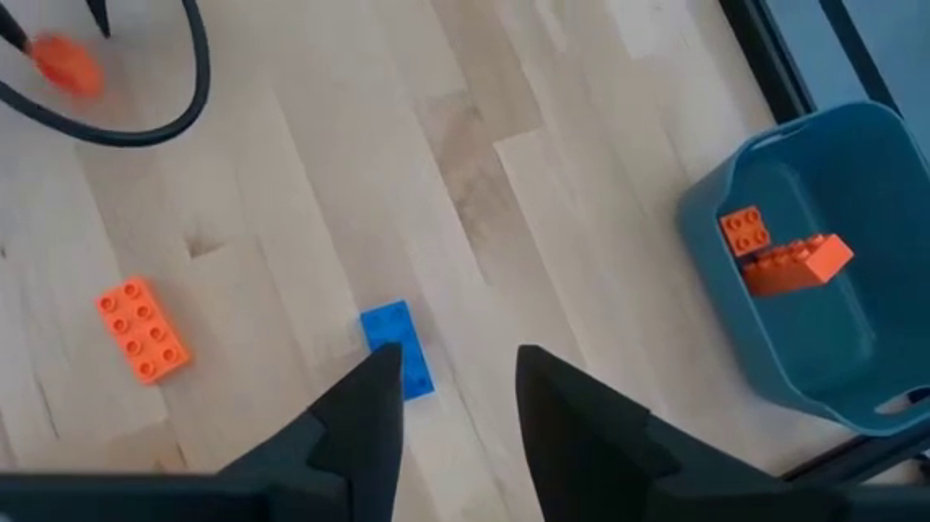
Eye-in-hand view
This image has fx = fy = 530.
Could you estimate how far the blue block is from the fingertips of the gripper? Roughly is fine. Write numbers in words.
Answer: two hundred forty-eight millimetres
